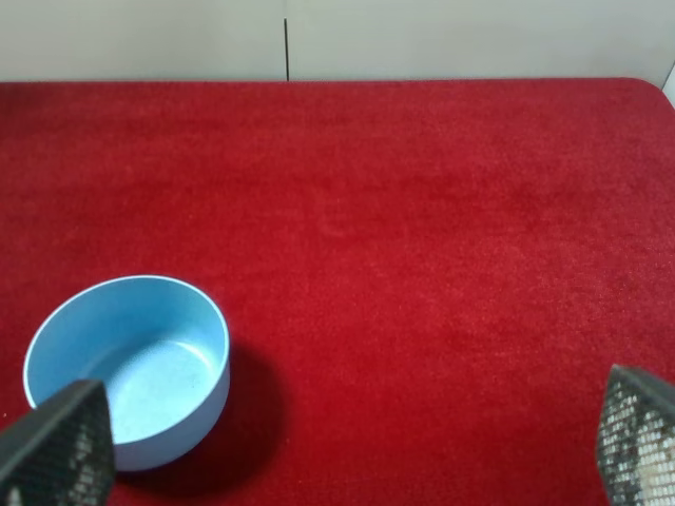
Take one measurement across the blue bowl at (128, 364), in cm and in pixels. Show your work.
Real size ≈ 11.8 cm
Edge pixels: (59, 306), (215, 422)
Apparent size = √((215 − 59)² + (422 − 306)²) = 194 px
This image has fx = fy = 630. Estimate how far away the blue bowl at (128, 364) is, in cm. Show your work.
Distance from the camera = focal length × real size ÷ apparent size = 630 × 11.8 ÷ 194 = 38.3 cm
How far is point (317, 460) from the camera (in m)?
0.388
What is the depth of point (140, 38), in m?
0.625
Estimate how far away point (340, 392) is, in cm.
41.9
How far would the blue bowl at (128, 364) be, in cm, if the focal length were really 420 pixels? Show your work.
Distance from the camera = focal length × real size ÷ apparent size = 420 × 11.8 ÷ 194 = 25.5 cm
